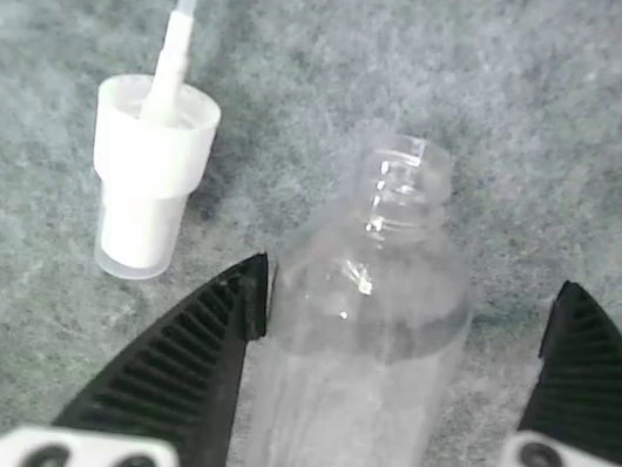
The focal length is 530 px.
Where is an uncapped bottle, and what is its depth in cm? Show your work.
Position in the image: (374, 296)
Edge pixels: (273, 293), (468, 328)
Span in pixels = sqrt((468 - 273)^2 + (328 - 293)^2) = 198 px
Real span: about 5.4 cm
Depth = focal length * real span / span in pixels = 530 * 5.4 / 198 = 14.5 cm
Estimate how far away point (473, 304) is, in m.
0.140
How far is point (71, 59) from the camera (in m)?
0.117
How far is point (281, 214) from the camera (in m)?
0.132
